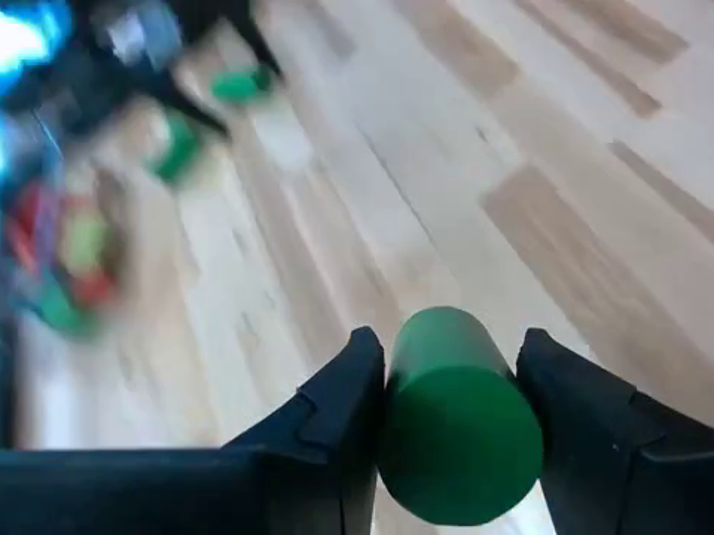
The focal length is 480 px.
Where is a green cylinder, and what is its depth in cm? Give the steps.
Pixel: (463, 440)
Edge pixels: (387, 409), (538, 426)
Size in pixels = sqrt((538 - 387)**2 + (426 - 409)**2) = 152 px
Real size ~ 2.6 cm
Distance from the camera = focal length * real size / size in pixels = 480 * 2.6 / 152 = 8.2 cm
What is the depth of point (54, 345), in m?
0.506
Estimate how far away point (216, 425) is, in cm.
37.4
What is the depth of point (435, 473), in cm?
8.5
